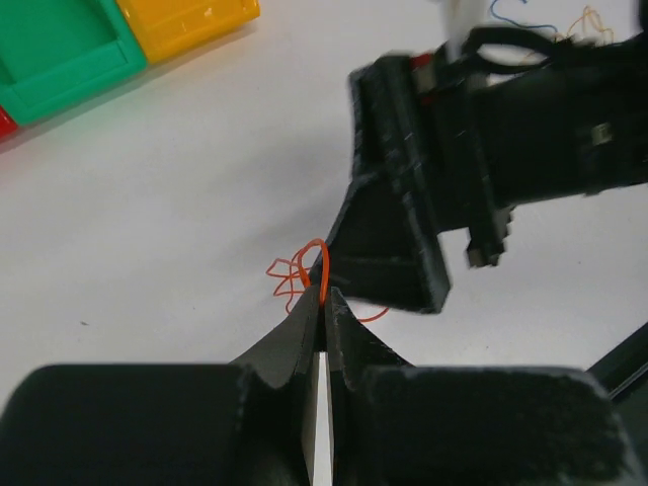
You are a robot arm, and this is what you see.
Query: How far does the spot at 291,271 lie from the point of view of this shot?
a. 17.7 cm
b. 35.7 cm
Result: b. 35.7 cm
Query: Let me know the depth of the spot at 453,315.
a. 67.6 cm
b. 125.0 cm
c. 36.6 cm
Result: c. 36.6 cm
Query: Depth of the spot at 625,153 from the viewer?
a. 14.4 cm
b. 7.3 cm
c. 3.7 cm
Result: a. 14.4 cm
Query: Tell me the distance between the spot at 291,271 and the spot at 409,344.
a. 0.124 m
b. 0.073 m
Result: a. 0.124 m
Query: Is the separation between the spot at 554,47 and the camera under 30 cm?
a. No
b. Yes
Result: b. Yes
